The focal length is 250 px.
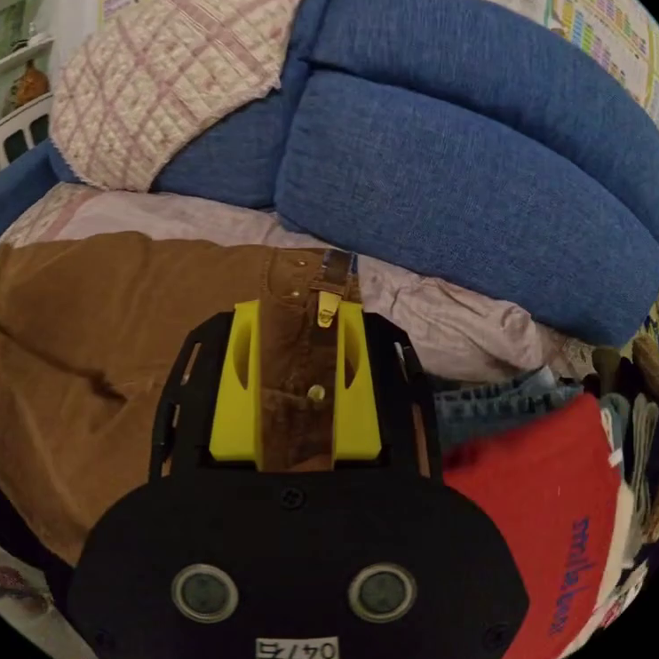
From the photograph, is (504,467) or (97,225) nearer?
(504,467)

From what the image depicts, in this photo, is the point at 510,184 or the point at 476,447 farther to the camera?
the point at 510,184

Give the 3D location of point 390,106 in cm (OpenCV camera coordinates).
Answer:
(17.9, -59.7, 49.8)

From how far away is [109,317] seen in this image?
0.532 m

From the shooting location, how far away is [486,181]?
1.726 feet

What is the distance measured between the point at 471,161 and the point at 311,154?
452mm

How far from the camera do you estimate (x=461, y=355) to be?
682 mm

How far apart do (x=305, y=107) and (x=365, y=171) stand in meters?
0.303

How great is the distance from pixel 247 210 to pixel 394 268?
0.582 m

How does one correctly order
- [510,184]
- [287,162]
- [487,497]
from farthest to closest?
[287,162] > [510,184] > [487,497]

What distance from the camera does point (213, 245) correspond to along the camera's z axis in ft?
2.315

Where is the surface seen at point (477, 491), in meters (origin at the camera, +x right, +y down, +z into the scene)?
(0.158, 0.173, 0.209)

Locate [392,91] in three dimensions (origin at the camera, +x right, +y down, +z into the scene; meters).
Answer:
(0.193, -0.659, 0.492)

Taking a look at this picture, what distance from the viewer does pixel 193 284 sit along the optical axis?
0.634 metres

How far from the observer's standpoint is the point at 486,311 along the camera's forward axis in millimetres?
734

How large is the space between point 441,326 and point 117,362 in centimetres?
88.9

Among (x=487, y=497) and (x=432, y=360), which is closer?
(x=487, y=497)

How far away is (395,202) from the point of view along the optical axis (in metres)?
0.608

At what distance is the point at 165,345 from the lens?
20.27 inches

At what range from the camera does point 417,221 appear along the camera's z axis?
0.625 meters

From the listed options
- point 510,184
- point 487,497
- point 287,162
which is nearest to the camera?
point 487,497

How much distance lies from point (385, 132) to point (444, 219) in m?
0.284

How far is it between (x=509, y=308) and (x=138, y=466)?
1.107 meters
